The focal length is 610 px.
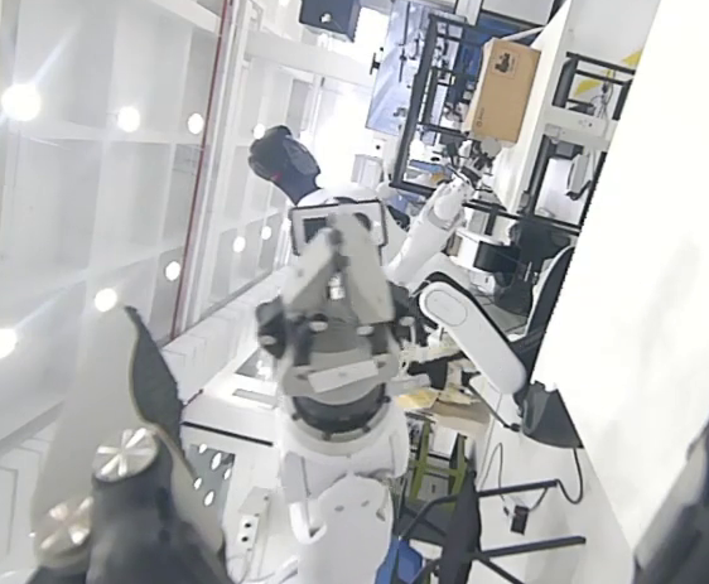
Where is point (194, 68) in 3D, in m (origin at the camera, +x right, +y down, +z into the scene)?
(-1.346, -2.021, 5.430)

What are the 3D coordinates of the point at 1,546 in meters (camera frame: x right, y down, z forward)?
(-2.551, 1.913, 4.770)

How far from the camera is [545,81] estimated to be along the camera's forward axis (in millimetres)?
1466

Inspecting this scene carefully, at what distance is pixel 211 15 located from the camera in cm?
529.0

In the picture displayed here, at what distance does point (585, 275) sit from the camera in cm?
57.9

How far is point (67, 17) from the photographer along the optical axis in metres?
3.955

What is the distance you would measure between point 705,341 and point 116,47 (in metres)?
4.890

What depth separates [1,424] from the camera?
4.494m

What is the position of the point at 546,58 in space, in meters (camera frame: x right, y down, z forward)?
(0.551, -0.641, 1.495)

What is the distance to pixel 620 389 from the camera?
1.372 feet

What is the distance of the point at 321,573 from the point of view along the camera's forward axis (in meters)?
0.455

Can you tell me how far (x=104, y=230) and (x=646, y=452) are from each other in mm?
5100

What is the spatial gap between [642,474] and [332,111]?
19.417 feet

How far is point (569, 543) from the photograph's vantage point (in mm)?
2267

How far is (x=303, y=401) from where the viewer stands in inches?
14.44
